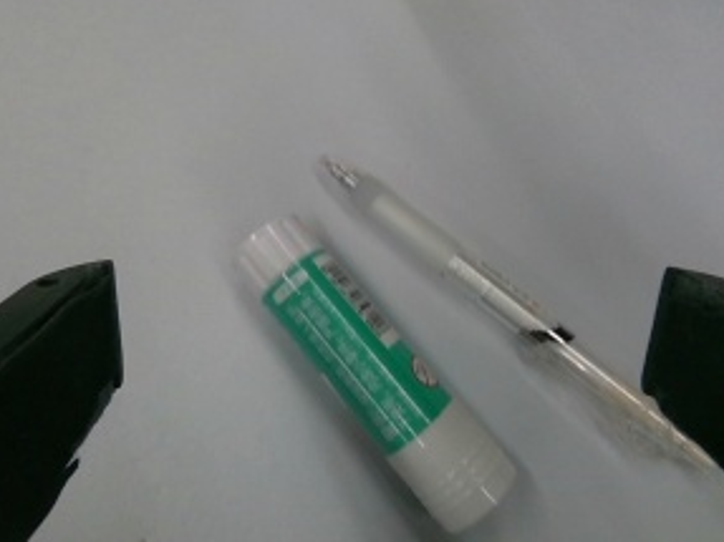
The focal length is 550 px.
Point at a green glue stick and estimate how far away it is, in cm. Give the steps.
Position in the image: (442, 449)
Endpoints: (260, 227), (491, 511)
Apparent size = sqrt((491 - 260)^2 + (511 - 227)^2) = 366 px
Actual size ≈ 9.7 cm
Depth = focal length * actual size / apparent size = 550 * 9.7 / 366 = 14.6 cm
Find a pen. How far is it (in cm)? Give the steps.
Position in the image: (639, 422)
Endpoints: (323, 157), (699, 471)
Apparent size = sqrt((699 - 323)^2 + (471 - 157)^2) = 490 px
Actual size ≈ 14.7 cm
Depth = focal length * actual size / apparent size = 550 * 14.7 / 490 = 16.5 cm
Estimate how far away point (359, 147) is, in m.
0.18
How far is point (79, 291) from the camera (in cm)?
8.0
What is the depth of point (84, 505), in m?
0.16
